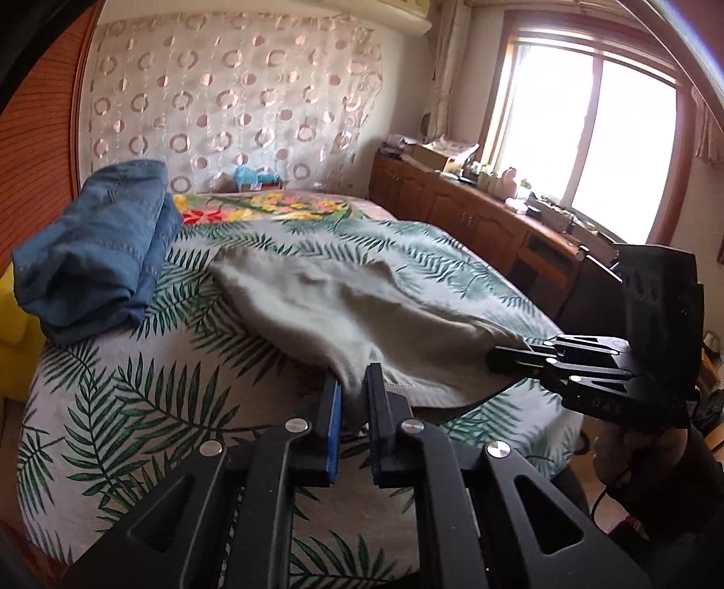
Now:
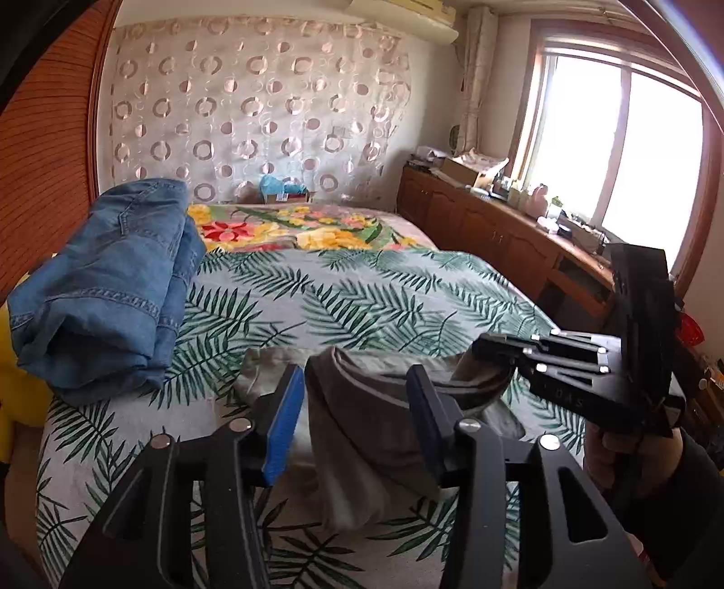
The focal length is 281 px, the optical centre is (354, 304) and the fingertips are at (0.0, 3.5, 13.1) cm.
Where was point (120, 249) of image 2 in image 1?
[111, 210]
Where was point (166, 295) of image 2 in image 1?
[148, 248]
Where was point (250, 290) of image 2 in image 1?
[220, 250]
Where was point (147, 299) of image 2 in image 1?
[134, 246]
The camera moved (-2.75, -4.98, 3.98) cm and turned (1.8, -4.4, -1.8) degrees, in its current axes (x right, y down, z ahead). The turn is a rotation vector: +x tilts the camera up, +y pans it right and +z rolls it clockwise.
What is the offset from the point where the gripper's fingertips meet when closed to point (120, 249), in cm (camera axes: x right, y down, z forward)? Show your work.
Same point in image 1: (111, 210)
Lens distortion: too large to triangulate
Depth ≈ 17.4 cm
Right of the camera ≈ -20.2 cm
Down from the camera ≈ -4.8 cm
From the fingertips = (right, down, depth) - fingertips = (-20.2, -4.8, 17.4) - (0.0, 3.5, 13.1) = (-20.2, -8.3, 4.3) cm
Is that point where the fingertips would close? no
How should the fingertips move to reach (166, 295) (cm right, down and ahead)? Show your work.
Same point in image 1: (148, 248)
Lens distortion: too large to triangulate
Depth ≈ 21.6 cm
Right of the camera ≈ -17.4 cm
Down from the camera ≈ -0.9 cm
From the fingertips = (right, down, depth) - fingertips = (-17.4, -0.9, 21.6) - (0.0, 3.5, 13.1) = (-17.4, -4.4, 8.5) cm
Is that point where the fingertips would close? no
